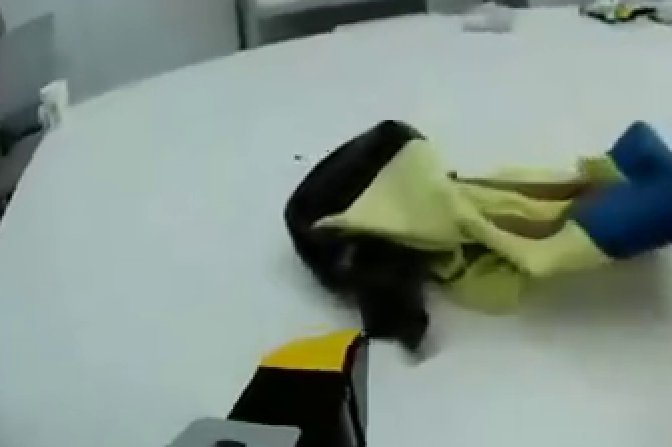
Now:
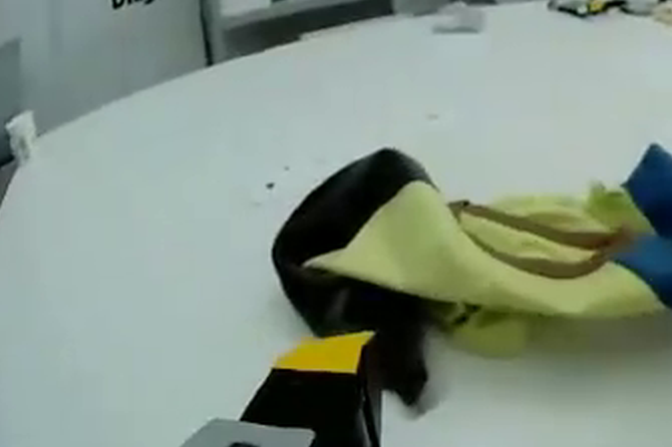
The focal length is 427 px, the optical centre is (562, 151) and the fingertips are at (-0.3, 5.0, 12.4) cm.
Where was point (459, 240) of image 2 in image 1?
[455, 195]
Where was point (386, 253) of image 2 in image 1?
[389, 209]
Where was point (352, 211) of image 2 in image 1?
[358, 173]
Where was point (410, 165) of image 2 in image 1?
[409, 131]
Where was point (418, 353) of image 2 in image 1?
[420, 303]
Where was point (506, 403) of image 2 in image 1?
[500, 355]
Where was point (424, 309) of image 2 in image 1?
[423, 263]
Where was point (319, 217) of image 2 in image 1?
[329, 181]
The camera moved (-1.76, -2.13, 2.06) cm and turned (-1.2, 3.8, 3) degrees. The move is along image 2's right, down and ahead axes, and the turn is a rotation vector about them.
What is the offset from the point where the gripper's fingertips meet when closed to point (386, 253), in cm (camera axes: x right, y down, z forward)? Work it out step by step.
Same point in image 1: (389, 209)
Lens distortion: too large to triangulate
Estimated depth ≈ 22.9 cm
Right of the camera ≈ -10.3 cm
Down from the camera ≈ 6.0 cm
Offset = (right, down, depth) - fingertips = (-10.3, 6.0, 22.9) - (-0.3, 5.0, 12.4) = (-10.0, 1.0, 10.5) cm
Is that point where the fingertips would close? no
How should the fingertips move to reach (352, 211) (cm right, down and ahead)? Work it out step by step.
Same point in image 1: (358, 173)
Lens distortion: too large to triangulate
Estimated depth ≈ 25.3 cm
Right of the camera ≈ -13.7 cm
Down from the camera ≈ 3.9 cm
Offset = (right, down, depth) - fingertips = (-13.7, 3.9, 25.3) - (-0.3, 5.0, 12.4) = (-13.4, -1.1, 12.9) cm
Is that point where the fingertips would close? no
